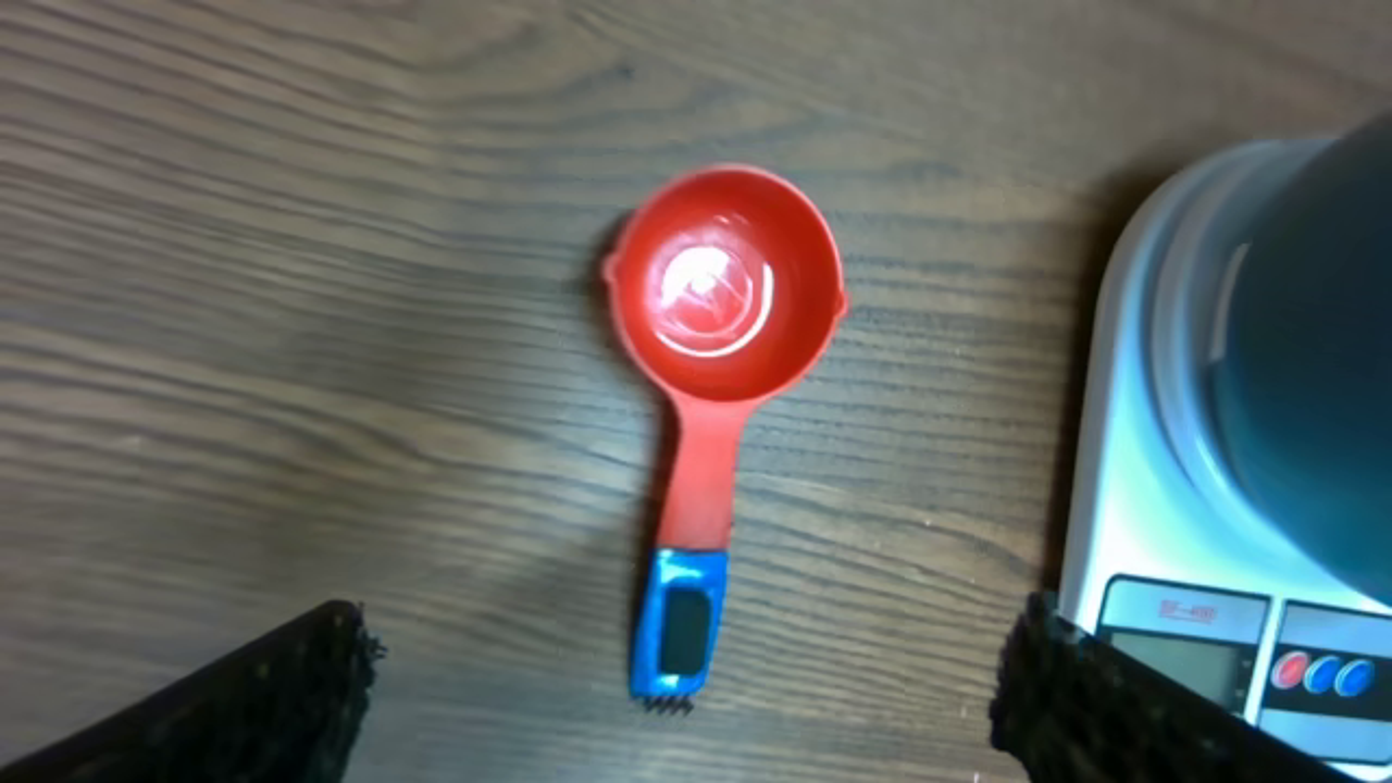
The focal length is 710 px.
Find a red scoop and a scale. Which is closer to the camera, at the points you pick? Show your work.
Red scoop: pixel (723, 268), depth ≈ 20.3 cm
Scale: pixel (1190, 586), depth ≈ 23.1 cm
Compare the depths: 20.3 < 23.1
Closer to the camera: red scoop
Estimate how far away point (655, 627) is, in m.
0.199
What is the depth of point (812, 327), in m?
0.200
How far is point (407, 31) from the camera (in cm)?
20.3
